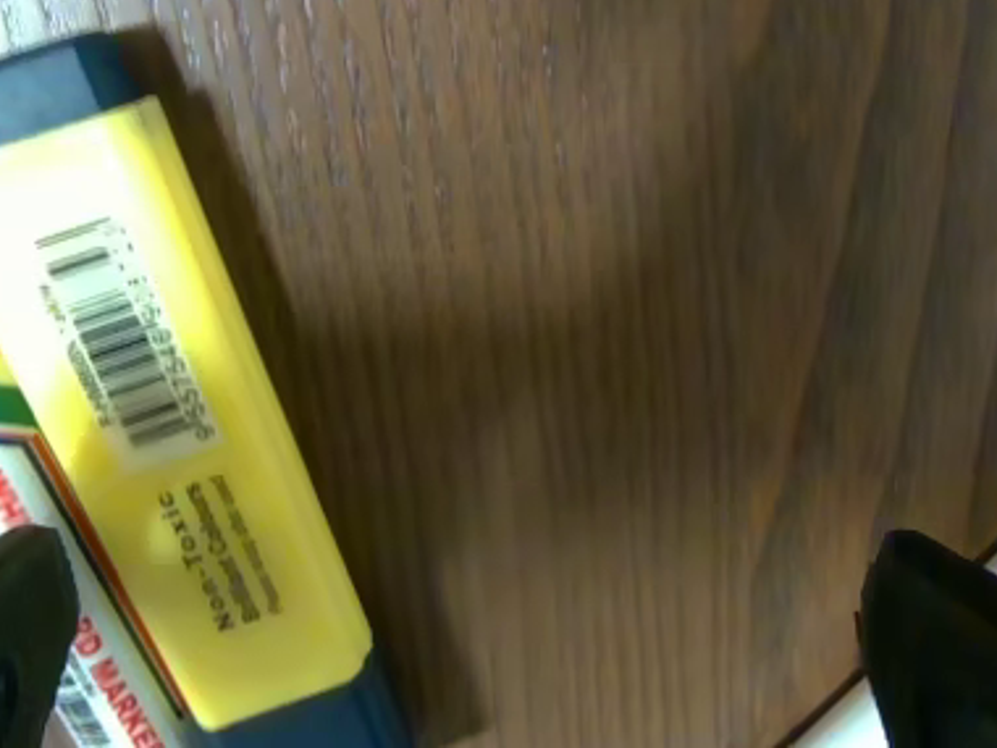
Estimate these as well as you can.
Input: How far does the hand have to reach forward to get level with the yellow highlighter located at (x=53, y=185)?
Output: 10 millimetres
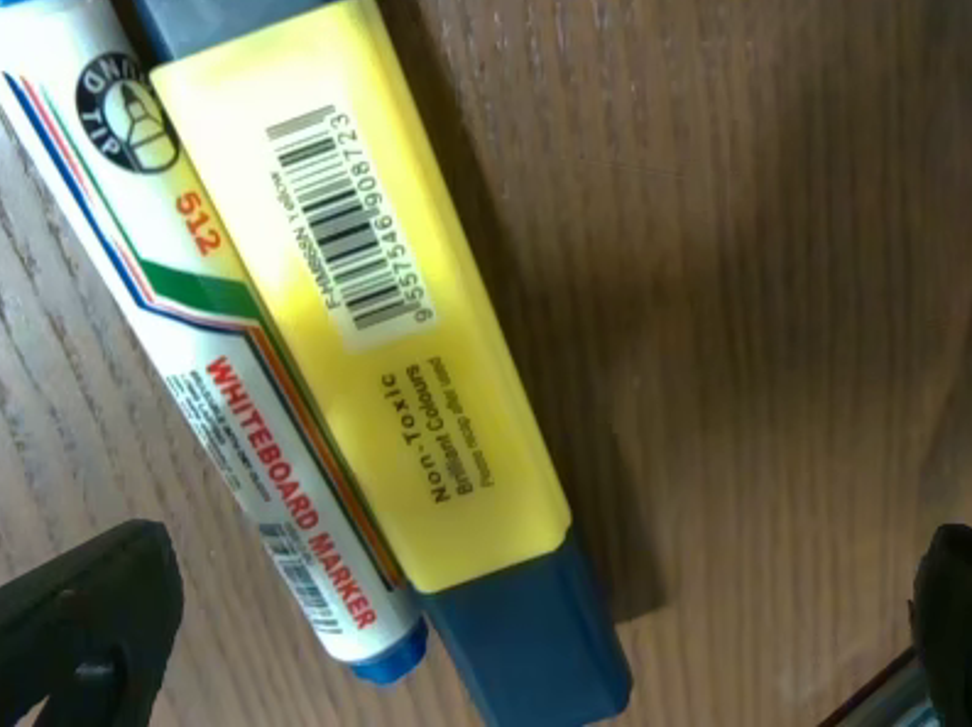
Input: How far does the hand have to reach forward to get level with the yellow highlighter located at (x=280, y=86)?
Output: 15 millimetres
